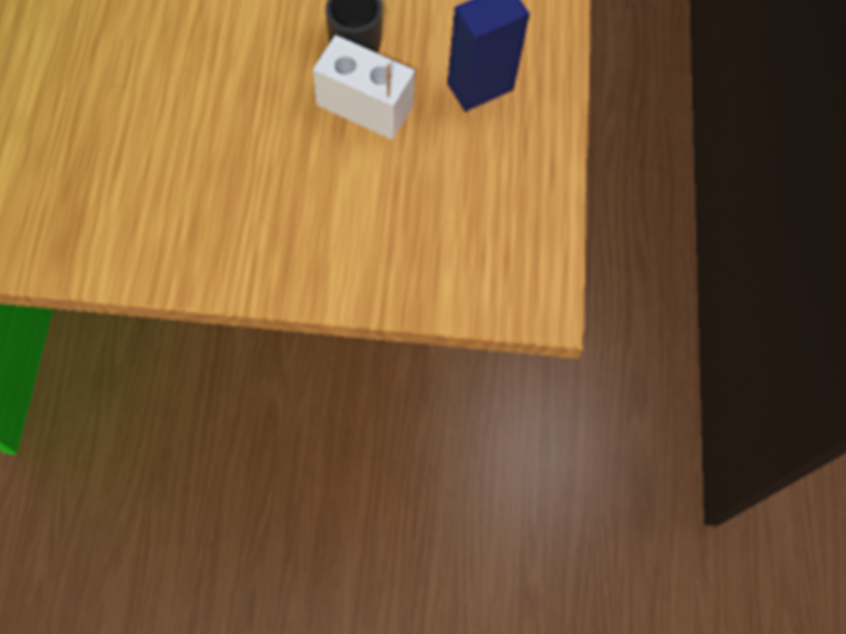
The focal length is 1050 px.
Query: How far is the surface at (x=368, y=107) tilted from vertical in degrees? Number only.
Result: 0
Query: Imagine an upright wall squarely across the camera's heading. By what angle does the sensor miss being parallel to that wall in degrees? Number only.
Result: 70
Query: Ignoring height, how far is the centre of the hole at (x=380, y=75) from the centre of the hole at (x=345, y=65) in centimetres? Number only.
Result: 3.5
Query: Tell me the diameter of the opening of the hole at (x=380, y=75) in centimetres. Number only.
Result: 2.1
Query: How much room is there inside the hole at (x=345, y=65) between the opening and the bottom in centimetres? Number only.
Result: 2.8
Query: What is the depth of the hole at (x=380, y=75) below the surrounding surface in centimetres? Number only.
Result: 2.4
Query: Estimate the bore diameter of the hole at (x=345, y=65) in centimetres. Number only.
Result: 2.1
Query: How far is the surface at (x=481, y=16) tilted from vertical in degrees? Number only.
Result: 90
